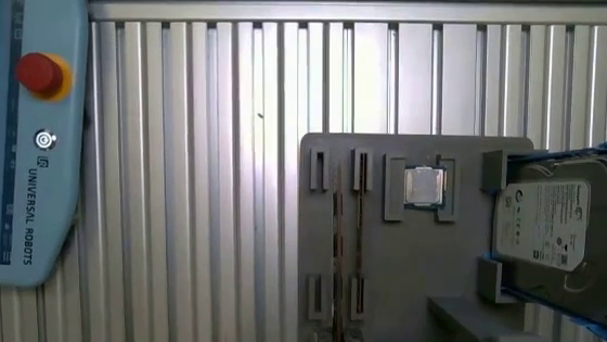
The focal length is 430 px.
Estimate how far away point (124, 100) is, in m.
0.373
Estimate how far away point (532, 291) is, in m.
0.314
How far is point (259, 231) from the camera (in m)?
0.385
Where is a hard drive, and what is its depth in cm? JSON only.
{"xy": [570, 242], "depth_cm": 27.3}
